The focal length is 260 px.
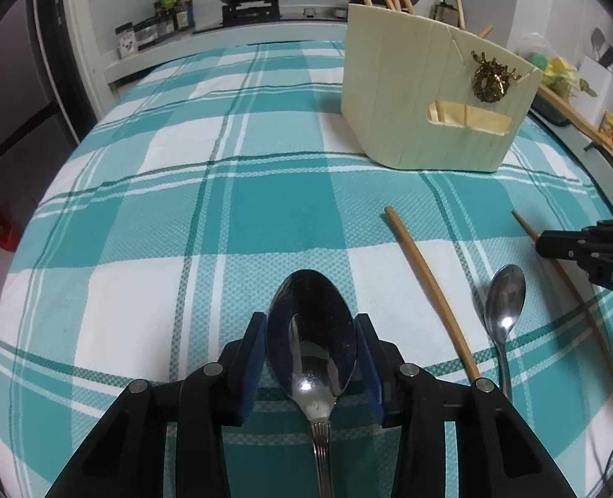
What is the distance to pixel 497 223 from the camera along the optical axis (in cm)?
16.5

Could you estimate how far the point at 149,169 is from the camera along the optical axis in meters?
0.198

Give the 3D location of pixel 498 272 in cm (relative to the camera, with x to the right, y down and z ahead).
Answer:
(10.7, 1.3, 11.5)

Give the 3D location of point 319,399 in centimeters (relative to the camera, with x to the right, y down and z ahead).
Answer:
(0.5, 5.9, 8.9)

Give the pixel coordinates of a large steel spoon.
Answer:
(311,337)

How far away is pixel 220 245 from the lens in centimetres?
15.1

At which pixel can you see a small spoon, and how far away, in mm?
(503, 308), 110 mm

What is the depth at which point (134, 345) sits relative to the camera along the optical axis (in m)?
0.113

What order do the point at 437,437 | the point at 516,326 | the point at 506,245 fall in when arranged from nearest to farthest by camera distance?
the point at 437,437
the point at 516,326
the point at 506,245

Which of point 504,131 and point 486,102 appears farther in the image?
point 504,131

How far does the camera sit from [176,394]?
2.68 inches

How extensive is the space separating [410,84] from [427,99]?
16mm

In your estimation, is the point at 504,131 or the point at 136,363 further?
the point at 504,131

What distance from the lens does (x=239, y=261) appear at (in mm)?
145

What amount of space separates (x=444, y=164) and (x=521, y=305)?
133 mm

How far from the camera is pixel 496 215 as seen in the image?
170mm

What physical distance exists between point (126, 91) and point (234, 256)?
2.396ft

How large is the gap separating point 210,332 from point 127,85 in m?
0.758

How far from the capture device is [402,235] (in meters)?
0.152

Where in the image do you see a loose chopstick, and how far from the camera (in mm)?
(438, 295), 129 mm
